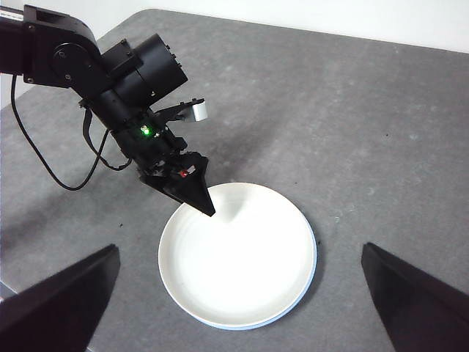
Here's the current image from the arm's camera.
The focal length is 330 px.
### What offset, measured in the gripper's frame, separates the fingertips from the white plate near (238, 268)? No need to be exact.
left by 0.00 m, down by 0.20 m, forward by 0.26 m

